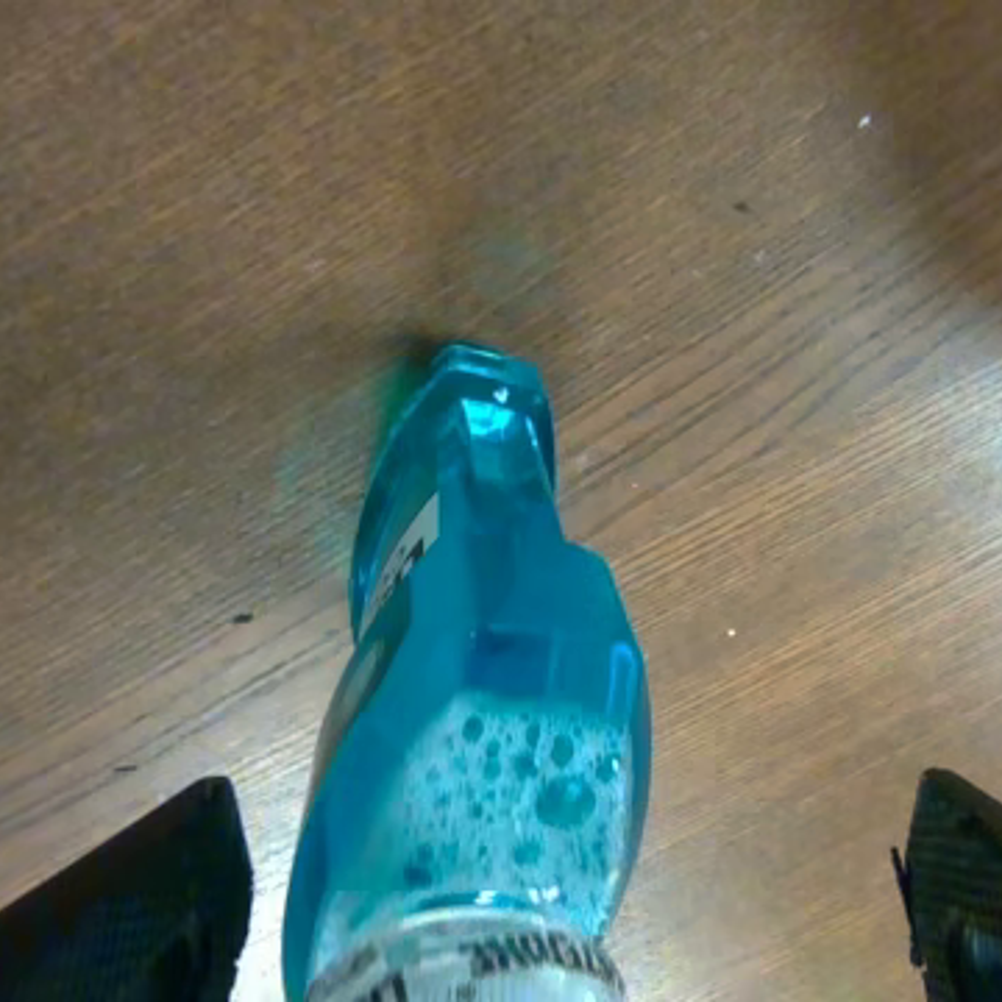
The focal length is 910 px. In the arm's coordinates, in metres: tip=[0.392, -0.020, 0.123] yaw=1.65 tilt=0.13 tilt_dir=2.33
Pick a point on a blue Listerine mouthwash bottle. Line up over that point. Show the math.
Blue Listerine mouthwash bottle: at (480, 783)
Going straight down, the gripper lands at: (577, 820)
Gap right in the image ≈ -0.010 m
Gap up in the image ≈ 0.006 m
Image right, in the arm's axes = (cos(yaw), sin(yaw)) = (cos(1.65), sin(1.65)) = (-0.079, 0.997)
Image up, in the arm's axes = (-sin(yaw), cos(yaw)) = (-0.997, -0.079)
Move = gap right · image right + gap up · image up = -0.010 · (-0.079, 0.997) + 0.006 · (-0.997, -0.079) = (-0.005, -0.010) m
Target = tip + move = (0.392, -0.020) + (-0.005, -0.010) = (0.387, -0.030) m
Length of the move = √((-0.005)² + (-0.010)²) = 0.011 m
Lined up before the move (within 0.02 m)? 0.011 < 0.02, so yes
